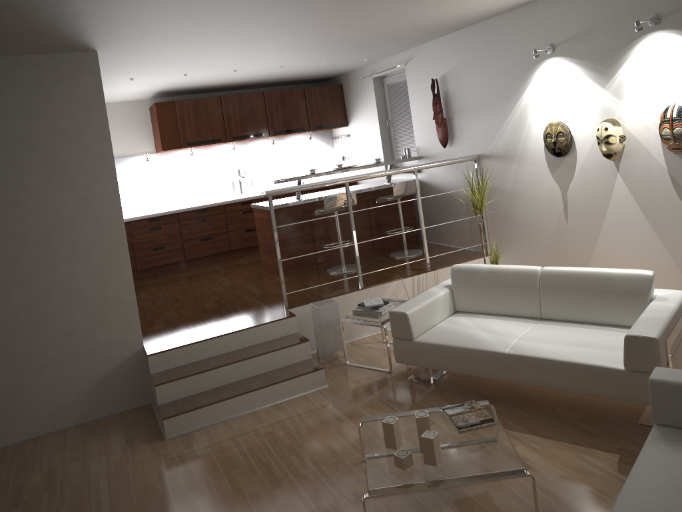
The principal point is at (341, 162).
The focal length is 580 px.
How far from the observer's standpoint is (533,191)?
17.7ft

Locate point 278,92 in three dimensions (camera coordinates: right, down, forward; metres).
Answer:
(-0.89, -1.00, 8.28)

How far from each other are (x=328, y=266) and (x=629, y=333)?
12.6 feet

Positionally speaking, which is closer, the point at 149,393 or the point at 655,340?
the point at 655,340

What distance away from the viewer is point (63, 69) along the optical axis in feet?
14.6

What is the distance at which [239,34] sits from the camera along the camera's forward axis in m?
4.67

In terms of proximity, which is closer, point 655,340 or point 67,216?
point 655,340

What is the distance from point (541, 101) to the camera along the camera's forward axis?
515 cm

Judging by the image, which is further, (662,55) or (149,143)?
(149,143)

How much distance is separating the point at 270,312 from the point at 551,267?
7.82 ft

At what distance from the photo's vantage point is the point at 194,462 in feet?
11.9

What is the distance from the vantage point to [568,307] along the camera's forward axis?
3.99 meters

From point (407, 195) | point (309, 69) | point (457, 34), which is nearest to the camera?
point (457, 34)

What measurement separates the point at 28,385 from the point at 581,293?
13.2ft

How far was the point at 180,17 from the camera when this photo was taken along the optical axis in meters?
3.86

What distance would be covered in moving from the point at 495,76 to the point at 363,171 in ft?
10.6

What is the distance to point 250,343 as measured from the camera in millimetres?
4739

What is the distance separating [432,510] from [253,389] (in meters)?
1.77

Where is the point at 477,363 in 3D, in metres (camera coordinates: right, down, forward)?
(0.89, 1.30, 3.80)

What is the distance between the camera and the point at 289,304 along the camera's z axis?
17.2ft

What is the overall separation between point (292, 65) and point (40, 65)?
3.05 meters

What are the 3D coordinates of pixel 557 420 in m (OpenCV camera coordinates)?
(1.30, 1.55, 3.51)

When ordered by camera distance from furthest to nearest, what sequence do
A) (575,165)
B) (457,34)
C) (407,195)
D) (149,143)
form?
(149,143) → (407,195) → (457,34) → (575,165)
